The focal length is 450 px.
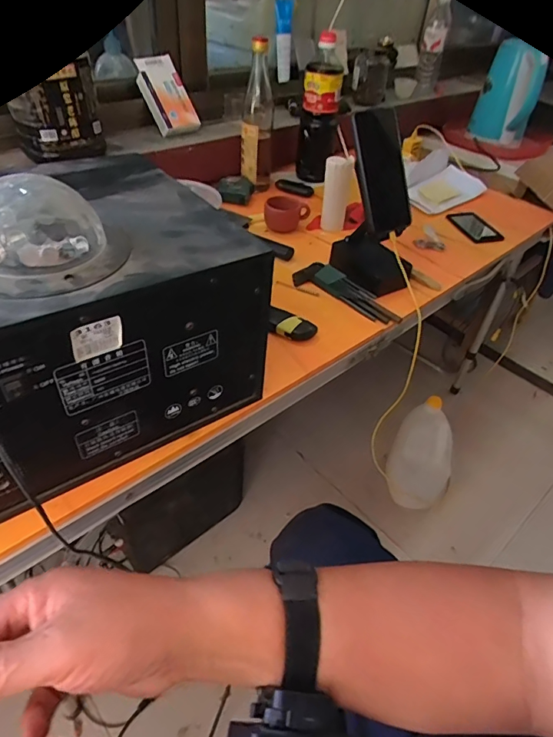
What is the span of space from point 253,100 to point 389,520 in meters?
0.886

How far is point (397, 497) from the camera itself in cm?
101.1

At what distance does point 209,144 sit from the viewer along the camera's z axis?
87.3cm

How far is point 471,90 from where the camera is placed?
1.381 m

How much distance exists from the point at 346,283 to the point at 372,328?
94mm

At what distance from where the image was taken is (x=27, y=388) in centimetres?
33.1

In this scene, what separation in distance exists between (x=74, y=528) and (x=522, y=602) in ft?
1.199

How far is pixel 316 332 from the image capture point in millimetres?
611

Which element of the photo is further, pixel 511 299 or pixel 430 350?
pixel 430 350

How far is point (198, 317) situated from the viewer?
0.398 metres

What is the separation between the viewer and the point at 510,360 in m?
1.367

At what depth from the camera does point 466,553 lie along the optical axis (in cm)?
94.4

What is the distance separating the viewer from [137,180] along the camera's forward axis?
19.47 inches

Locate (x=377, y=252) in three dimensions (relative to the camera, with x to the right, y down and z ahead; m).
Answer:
(0.156, -0.179, 0.703)

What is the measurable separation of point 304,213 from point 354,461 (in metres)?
0.641

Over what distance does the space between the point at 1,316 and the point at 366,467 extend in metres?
0.991

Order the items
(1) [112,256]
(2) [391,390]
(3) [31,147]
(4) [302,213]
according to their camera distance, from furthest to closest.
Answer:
(2) [391,390], (4) [302,213], (3) [31,147], (1) [112,256]

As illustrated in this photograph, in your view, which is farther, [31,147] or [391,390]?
[391,390]

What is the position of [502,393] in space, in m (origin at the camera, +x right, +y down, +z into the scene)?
(0.640, 0.071, 1.288)

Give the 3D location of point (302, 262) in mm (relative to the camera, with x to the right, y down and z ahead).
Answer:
(44, -178, 762)

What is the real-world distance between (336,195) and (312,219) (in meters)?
0.087

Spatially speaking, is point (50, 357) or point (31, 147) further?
point (31, 147)

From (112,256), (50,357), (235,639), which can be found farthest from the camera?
(112,256)
